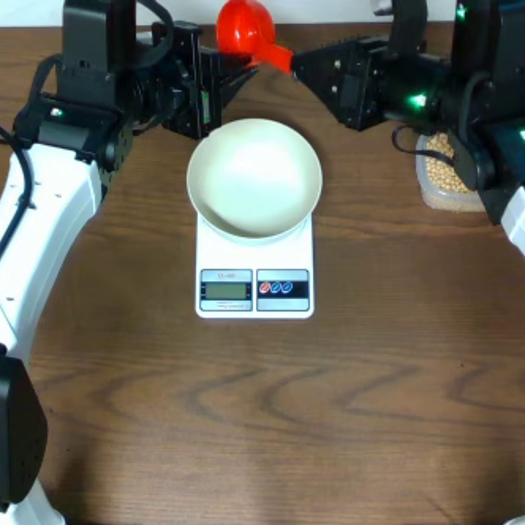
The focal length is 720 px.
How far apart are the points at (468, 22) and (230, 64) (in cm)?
23.3
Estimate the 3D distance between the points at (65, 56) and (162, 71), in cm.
10.1
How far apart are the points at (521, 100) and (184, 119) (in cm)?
30.4
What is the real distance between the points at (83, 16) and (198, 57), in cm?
13.1
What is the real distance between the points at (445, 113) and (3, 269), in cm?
36.3
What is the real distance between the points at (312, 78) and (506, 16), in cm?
20.4
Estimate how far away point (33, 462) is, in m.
0.51
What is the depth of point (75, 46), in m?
0.57
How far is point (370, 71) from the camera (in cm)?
58.9
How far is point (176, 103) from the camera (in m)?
0.66
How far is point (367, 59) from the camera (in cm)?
58.3
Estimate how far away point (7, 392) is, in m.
0.43
